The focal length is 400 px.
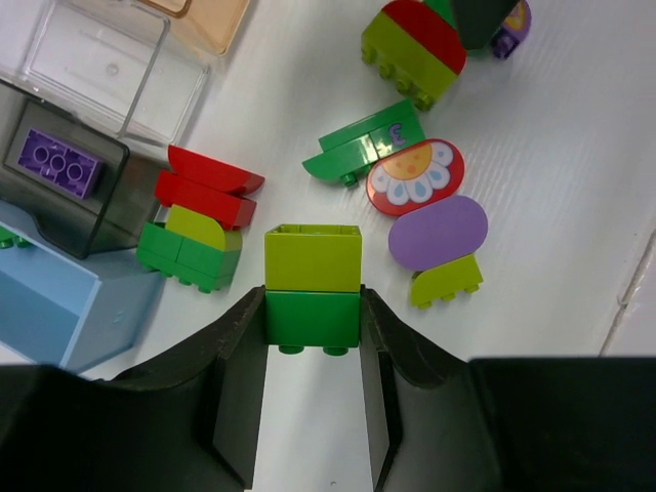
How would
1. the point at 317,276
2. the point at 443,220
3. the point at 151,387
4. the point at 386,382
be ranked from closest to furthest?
the point at 151,387
the point at 386,382
the point at 317,276
the point at 443,220

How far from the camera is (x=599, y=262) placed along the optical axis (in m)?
0.266

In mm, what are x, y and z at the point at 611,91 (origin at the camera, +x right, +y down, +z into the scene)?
(184, -102, 261)

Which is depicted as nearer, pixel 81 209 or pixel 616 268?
pixel 616 268

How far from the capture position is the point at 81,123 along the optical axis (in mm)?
258

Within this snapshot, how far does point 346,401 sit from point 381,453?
0.224 meters

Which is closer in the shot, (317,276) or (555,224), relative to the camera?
(317,276)

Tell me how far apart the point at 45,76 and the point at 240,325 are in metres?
0.345

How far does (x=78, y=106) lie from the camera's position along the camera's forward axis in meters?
0.322

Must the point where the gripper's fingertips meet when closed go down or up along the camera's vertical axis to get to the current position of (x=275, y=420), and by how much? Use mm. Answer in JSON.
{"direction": "down", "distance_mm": 115}

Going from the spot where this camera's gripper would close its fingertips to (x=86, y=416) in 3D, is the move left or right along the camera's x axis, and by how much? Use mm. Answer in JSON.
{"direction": "left", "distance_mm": 19}

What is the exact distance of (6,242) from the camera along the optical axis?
302 mm

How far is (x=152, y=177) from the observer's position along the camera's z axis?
0.293 m

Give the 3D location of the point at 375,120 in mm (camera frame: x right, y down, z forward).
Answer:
(28, -80, 256)

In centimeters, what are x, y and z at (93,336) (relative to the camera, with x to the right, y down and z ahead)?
(-15.7, 6.0, 26.3)

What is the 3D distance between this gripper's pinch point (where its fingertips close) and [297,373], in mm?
172

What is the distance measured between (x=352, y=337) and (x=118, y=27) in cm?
32.4

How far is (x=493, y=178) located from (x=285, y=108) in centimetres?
15.7

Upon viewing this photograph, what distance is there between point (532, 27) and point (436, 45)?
7.6cm

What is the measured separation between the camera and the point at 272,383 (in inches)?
12.02

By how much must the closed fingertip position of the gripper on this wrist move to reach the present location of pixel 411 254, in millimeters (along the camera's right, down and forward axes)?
(57, -13, 107)

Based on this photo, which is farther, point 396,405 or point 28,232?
point 28,232

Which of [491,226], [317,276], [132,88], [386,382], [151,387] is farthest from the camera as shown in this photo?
[132,88]

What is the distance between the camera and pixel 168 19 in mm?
241

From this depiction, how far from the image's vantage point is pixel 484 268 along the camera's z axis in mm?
278

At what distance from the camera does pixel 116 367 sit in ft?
1.070

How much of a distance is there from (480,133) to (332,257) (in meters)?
0.195
